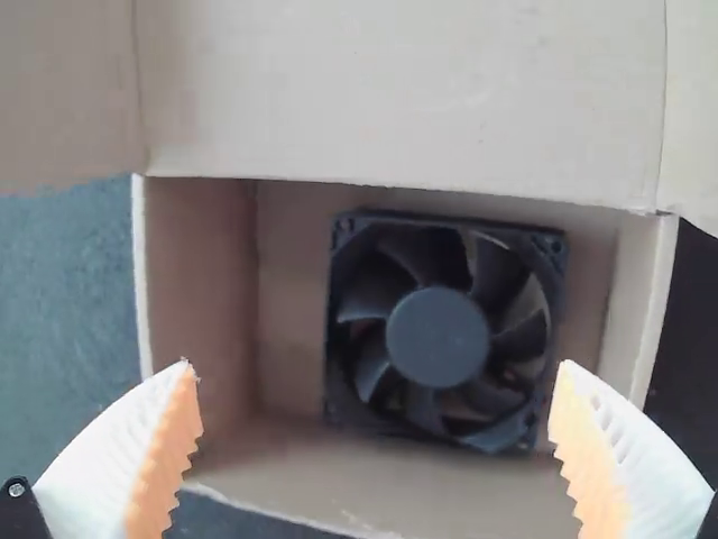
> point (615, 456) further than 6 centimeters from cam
Yep.
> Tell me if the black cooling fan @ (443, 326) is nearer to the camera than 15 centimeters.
Nope.
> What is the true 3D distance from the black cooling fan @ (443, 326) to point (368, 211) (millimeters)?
About 58 millimeters.
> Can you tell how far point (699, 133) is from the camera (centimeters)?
About 13.4 centimeters.
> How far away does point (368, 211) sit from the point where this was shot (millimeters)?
About 258 millimeters.
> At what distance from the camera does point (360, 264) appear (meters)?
About 0.250 meters.
